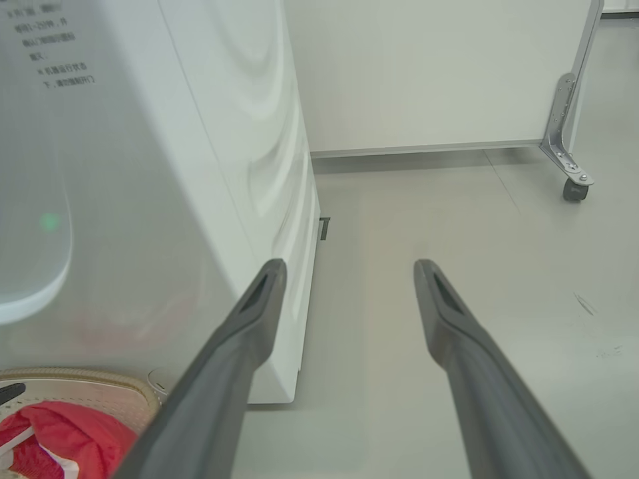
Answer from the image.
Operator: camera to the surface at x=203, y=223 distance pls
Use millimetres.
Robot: 246mm.
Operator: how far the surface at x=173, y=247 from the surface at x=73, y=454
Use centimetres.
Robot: 31.1cm.
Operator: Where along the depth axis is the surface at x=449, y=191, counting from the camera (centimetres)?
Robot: 83.2cm.
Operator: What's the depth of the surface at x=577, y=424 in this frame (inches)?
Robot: 14.6in.
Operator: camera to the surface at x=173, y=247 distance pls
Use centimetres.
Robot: 25.7cm.
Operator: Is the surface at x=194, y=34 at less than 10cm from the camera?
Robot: No.
